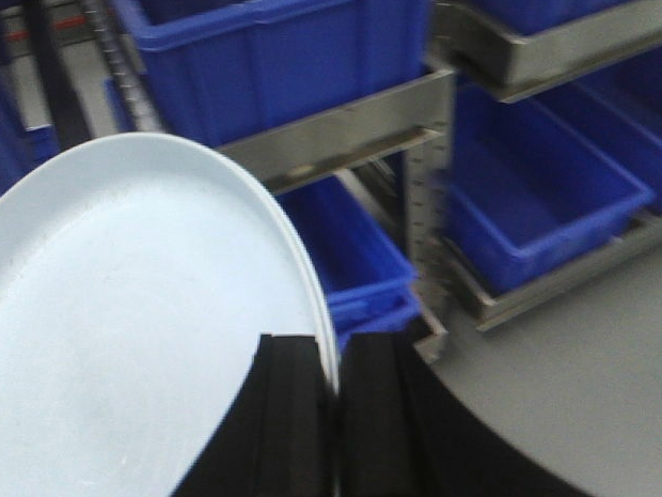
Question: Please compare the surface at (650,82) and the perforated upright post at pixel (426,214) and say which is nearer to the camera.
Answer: The perforated upright post at pixel (426,214).

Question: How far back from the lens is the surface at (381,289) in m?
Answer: 0.88 m.

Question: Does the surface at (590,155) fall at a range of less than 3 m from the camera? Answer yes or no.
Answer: Yes.

